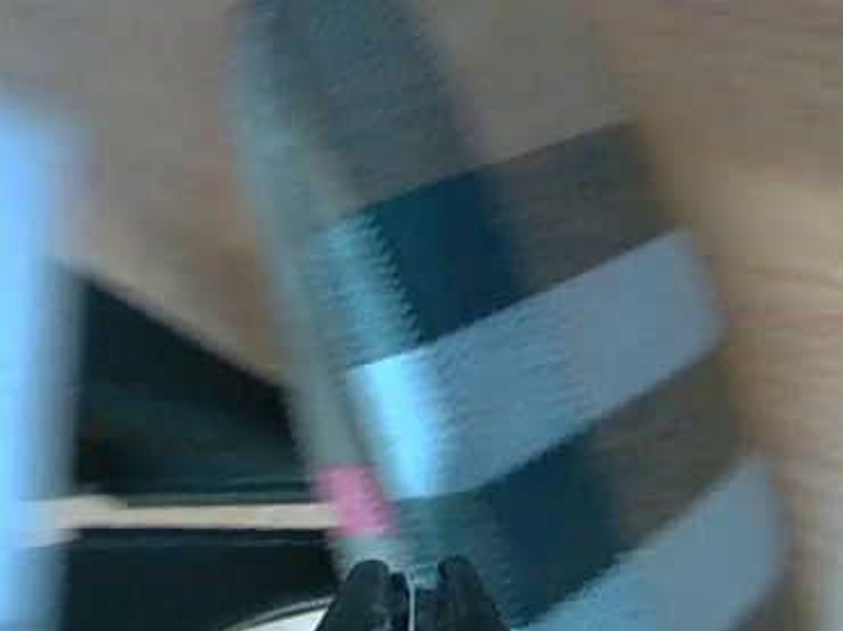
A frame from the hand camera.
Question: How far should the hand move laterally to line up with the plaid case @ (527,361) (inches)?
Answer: 0.5 right

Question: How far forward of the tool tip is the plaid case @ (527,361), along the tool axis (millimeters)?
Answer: 25

